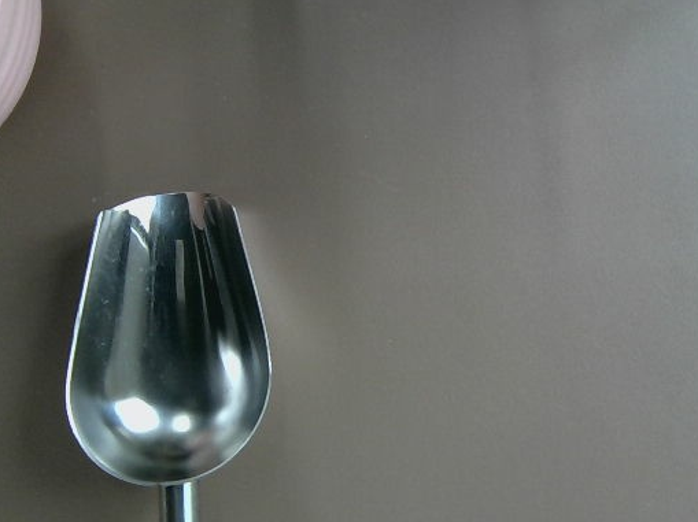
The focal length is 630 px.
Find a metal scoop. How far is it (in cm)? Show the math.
Position in the image: (169, 366)
Endpoints: (68, 378), (263, 408)
Size in the image = sqrt((263 - 68)^2 + (408 - 378)^2) = 197 px
Real size ≈ 9.6 cm
Depth = focal length * real size / size in the image = 630 * 9.6 / 197 = 30.7 cm
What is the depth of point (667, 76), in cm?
37.0
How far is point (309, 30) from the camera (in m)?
0.357
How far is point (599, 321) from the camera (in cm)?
36.6
